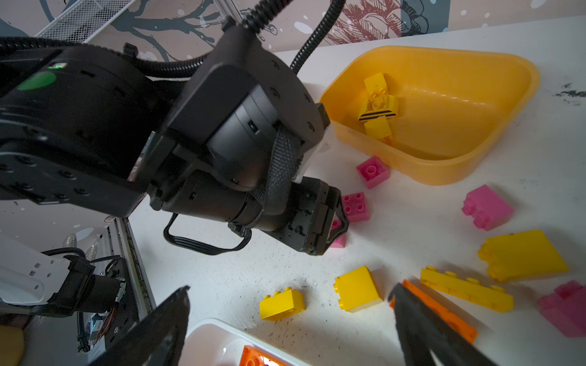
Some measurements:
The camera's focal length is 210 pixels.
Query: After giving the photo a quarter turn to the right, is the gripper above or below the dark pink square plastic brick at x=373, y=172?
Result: Above
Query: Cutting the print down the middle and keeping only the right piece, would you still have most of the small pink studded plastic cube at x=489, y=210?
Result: Yes
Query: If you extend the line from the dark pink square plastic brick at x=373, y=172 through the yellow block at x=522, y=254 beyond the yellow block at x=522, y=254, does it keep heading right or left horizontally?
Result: Right
